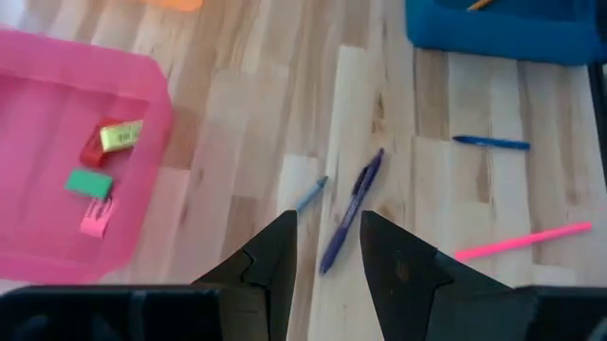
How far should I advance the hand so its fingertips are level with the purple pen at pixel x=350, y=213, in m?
0.174 m
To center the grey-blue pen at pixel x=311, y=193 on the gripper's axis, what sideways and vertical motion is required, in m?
left by 0.005 m, down by 0.068 m
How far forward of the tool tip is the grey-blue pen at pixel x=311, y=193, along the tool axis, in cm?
18.5 cm
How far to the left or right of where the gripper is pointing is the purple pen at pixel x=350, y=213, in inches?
right by 1.3 in
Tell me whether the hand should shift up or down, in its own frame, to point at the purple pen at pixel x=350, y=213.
down
